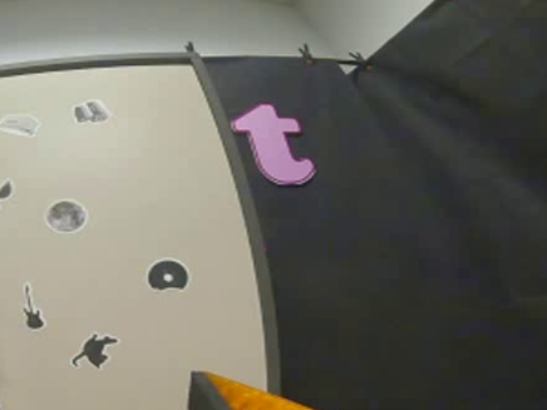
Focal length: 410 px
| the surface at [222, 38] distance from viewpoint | 62.0 in. |
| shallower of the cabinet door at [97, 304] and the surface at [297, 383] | The cabinet door at [97, 304]. |
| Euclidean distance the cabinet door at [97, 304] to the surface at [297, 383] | 27.2 in. |
